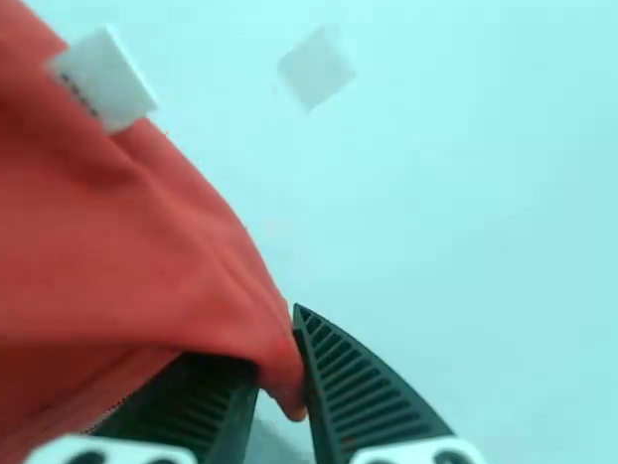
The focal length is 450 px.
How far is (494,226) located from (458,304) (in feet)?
0.336

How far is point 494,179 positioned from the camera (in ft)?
1.684

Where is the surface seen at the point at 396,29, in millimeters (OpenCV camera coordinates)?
(96, -220, 485)

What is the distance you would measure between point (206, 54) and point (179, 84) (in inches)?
1.71

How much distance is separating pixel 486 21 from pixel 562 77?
10.6 cm

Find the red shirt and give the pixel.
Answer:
[99,250]

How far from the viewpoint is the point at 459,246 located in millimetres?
526

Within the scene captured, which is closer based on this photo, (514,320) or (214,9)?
(214,9)

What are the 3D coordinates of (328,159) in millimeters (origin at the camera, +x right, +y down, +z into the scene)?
(22, -83, 512)

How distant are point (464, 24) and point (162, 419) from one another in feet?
1.716

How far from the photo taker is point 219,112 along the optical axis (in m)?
0.496

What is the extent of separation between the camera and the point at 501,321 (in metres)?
0.537

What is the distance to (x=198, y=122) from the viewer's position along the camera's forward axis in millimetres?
499

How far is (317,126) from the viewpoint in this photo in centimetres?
50.5

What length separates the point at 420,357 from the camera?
54.9 cm

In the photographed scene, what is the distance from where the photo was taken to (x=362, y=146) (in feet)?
1.671

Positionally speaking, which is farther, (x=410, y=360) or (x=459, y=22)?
(x=410, y=360)
